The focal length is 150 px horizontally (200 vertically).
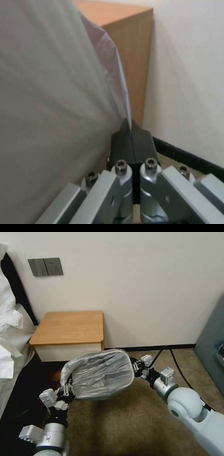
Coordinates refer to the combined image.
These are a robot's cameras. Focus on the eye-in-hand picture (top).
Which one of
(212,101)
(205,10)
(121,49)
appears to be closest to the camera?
(121,49)

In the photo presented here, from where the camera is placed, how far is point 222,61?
459 millimetres

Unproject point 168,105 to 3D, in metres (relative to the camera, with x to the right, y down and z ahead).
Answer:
(0.231, -0.022, 0.608)

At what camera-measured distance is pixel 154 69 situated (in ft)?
1.912

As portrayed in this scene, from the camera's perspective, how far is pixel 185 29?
478mm

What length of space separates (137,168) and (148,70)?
1.770ft

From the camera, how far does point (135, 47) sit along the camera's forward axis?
0.431m

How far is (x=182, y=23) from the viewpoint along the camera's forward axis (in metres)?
0.476

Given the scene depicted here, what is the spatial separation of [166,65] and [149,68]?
0.070m

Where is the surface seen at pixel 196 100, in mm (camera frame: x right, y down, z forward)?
(312, -32, 545)

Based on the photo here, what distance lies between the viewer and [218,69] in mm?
472

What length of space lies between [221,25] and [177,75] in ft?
0.553

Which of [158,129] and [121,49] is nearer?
[121,49]

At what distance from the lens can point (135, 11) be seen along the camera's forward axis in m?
0.416

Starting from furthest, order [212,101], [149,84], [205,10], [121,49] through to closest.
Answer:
[149,84] → [212,101] → [205,10] → [121,49]

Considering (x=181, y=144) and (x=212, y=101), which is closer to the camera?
(x=212, y=101)

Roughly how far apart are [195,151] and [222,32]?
1.179 feet

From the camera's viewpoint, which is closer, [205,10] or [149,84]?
[205,10]

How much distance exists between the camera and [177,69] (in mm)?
538

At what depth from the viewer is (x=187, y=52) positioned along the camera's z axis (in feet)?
1.641

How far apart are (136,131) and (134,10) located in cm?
37.9

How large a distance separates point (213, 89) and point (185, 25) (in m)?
0.189

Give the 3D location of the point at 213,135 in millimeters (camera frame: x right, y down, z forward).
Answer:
(389, 67, 561)
